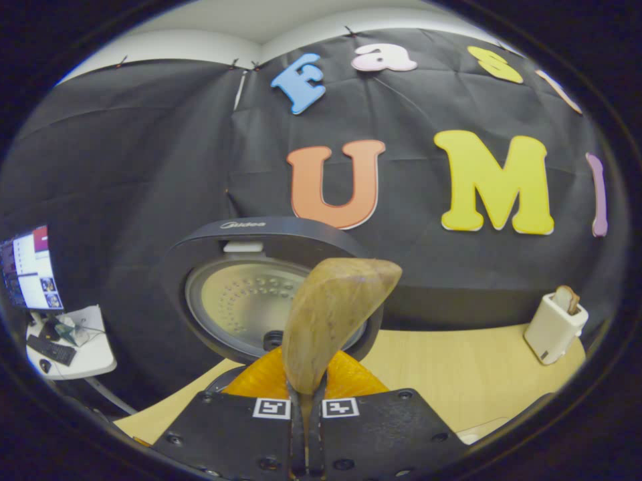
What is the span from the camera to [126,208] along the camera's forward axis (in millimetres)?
600

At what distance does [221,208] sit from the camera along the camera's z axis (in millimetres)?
878

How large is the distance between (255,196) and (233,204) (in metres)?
0.119

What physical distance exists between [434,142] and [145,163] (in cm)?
102.1

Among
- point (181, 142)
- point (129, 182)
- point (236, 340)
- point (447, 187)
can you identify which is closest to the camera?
point (236, 340)

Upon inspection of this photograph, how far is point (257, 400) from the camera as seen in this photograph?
61 mm

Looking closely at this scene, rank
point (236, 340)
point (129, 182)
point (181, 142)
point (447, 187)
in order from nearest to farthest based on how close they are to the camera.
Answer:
point (236, 340)
point (447, 187)
point (129, 182)
point (181, 142)

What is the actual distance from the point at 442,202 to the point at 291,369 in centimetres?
59.4

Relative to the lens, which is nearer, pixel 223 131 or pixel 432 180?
pixel 432 180

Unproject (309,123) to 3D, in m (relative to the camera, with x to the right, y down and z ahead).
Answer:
(-0.033, -0.520, 0.749)

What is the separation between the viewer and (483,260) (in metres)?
0.474

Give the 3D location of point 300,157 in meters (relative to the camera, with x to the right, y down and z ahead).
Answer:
(-0.068, -0.346, 0.759)

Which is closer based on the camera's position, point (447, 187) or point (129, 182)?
point (447, 187)

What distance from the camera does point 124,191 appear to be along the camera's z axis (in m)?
0.588

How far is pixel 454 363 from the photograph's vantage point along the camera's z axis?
1.252 ft

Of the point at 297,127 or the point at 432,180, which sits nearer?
the point at 432,180

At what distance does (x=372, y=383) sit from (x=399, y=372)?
1.429 feet

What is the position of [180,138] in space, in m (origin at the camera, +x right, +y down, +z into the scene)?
(-0.578, -0.520, 0.712)

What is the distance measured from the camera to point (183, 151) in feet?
2.401

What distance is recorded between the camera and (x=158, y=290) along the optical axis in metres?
0.714

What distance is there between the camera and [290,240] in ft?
0.396

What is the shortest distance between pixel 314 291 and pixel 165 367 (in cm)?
115.7

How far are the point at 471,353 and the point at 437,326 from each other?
17.0 cm
